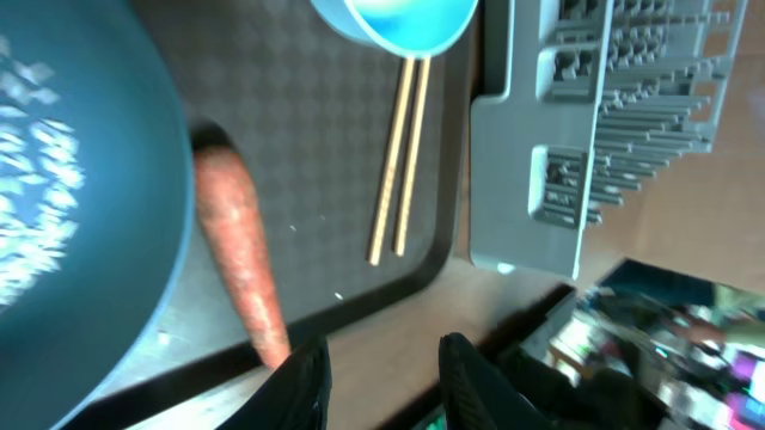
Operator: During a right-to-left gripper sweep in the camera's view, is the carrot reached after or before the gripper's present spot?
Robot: after
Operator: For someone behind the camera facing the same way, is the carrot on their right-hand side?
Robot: no
